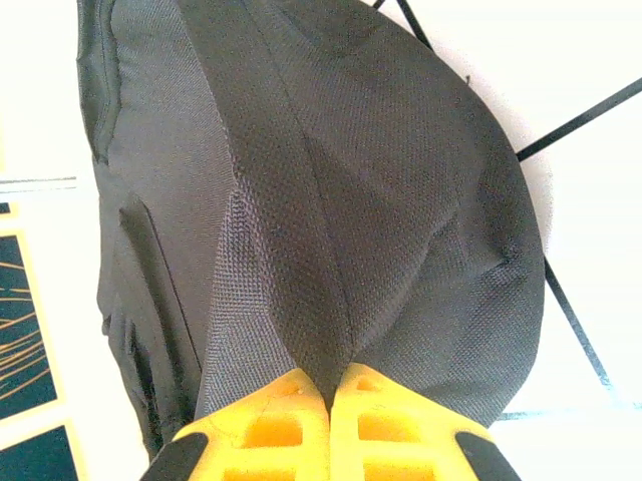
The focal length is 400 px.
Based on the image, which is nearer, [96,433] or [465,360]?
[465,360]

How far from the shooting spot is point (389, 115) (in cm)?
14.4

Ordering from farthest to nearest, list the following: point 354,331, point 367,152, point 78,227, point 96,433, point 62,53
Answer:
1. point 78,227
2. point 96,433
3. point 62,53
4. point 367,152
5. point 354,331

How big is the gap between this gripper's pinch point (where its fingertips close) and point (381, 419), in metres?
0.025

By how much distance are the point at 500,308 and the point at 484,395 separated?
34 mm

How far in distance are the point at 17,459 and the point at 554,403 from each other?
761 millimetres

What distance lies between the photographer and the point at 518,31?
0.149m

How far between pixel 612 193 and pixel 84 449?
0.795 m

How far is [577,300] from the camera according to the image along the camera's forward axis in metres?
0.150

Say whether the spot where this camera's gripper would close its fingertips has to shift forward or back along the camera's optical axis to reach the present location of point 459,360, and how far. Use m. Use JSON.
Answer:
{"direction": "forward", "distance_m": 0.052}

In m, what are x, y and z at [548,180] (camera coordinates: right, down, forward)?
(0.087, -0.024, 0.150)

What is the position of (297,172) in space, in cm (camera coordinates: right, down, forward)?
(-0.6, -1.8, 10.0)

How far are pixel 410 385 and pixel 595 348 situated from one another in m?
0.076

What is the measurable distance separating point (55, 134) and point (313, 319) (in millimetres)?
764

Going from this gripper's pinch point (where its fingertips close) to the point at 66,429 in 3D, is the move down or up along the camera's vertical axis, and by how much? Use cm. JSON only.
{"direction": "down", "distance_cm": 27.0}

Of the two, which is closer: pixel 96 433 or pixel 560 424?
pixel 560 424

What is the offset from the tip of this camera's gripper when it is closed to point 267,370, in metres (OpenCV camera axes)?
(-0.018, 0.002, 0.022)

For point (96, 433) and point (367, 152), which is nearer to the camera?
point (367, 152)

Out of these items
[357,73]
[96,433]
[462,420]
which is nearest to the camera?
[462,420]

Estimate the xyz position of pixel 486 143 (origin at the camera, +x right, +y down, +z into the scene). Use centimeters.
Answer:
(6.4, -3.9, 15.3)

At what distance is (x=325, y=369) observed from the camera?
0.088m

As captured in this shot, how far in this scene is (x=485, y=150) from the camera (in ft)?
0.500

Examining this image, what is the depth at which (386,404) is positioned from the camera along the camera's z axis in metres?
0.071

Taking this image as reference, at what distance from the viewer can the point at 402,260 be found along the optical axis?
112mm

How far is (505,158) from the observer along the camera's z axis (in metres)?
0.151

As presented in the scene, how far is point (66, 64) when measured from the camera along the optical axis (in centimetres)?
55.2

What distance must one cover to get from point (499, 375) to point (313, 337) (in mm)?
96
